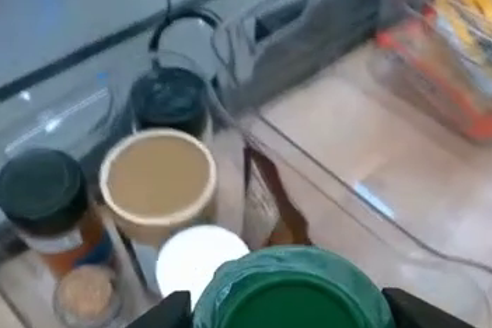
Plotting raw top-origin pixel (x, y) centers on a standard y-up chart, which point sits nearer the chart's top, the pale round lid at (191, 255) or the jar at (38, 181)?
the pale round lid
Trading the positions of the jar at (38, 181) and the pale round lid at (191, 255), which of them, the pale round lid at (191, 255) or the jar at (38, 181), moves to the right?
the jar
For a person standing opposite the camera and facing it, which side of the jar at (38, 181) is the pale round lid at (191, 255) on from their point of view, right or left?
left
